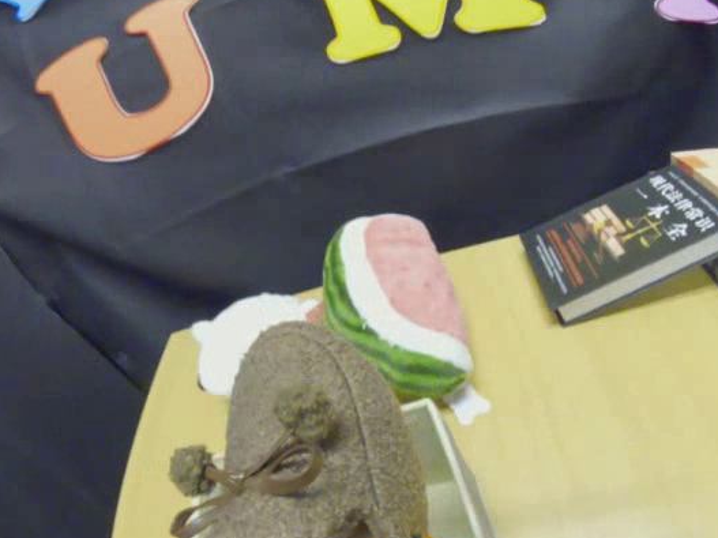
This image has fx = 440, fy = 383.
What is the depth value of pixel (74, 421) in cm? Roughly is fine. 76 centimetres.
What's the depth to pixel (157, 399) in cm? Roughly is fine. 67 centimetres.
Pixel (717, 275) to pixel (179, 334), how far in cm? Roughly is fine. 93 centimetres.
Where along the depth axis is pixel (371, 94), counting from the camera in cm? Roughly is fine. 66 centimetres.
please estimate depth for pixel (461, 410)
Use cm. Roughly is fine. 44 centimetres.
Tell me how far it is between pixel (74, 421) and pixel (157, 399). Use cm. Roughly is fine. 31 centimetres.
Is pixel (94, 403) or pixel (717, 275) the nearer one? Pixel (717, 275).
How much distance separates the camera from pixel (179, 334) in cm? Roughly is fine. 83 centimetres.
